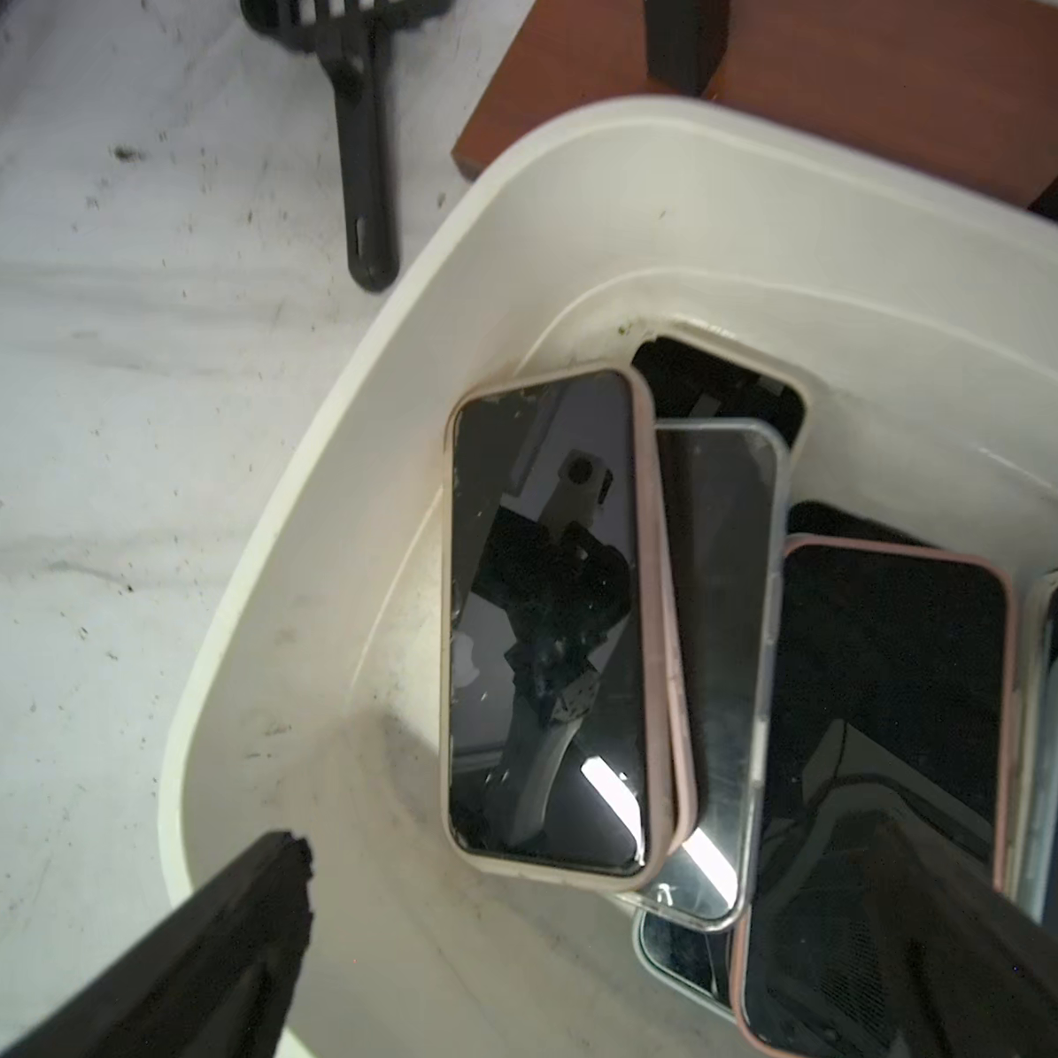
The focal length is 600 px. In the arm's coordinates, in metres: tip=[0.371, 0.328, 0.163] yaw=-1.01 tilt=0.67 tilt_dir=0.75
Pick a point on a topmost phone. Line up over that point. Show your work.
Topmost phone: pixel (544, 625)
Spot straight below the gripper: (632, 755)
Error right in the image ≈ -0.031 m
Error up in the image ≈ 0.039 m
Image right, in the arm's axes = (cos(yaw), sin(yaw)) = (cos(-1.01), sin(-1.01)) = (0.532, -0.847)
Image up, in the arm's axes = (-sin(yaw), cos(yaw)) = (0.847, 0.532)
Move = error right × image right + error up × image up = -0.031 × (0.532, -0.847) + 0.039 × (0.847, 0.532) = (0.017, 0.047) m
Goal = tip + move = (0.371, 0.328) + (0.017, 0.047) = (0.388, 0.375) m
Distance to move = √(0.017² + 0.047²) = 0.050 m
Lined up before moving (within 0.02 m)? 0.050 ≥ 0.02, so no
